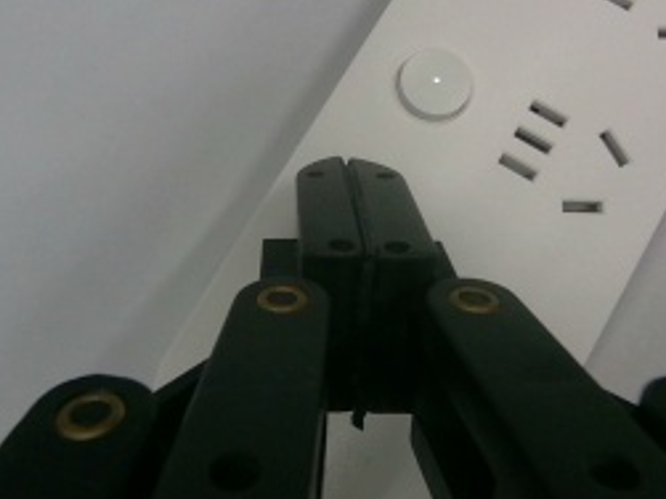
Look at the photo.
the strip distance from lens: 11.4 centimeters
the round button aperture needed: 1.5 centimeters
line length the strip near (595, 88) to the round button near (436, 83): 3.2 centimeters
